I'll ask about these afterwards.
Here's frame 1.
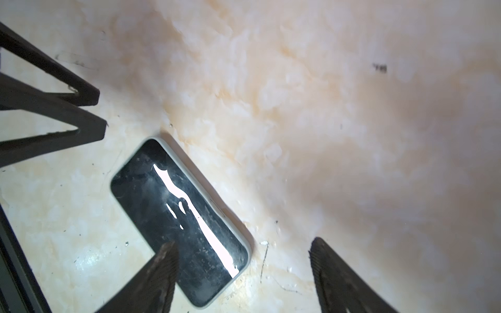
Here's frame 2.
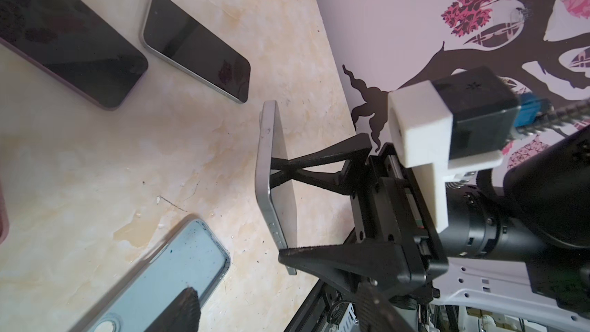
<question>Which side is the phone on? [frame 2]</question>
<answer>Left.</answer>
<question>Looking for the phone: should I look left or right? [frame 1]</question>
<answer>Left.</answer>
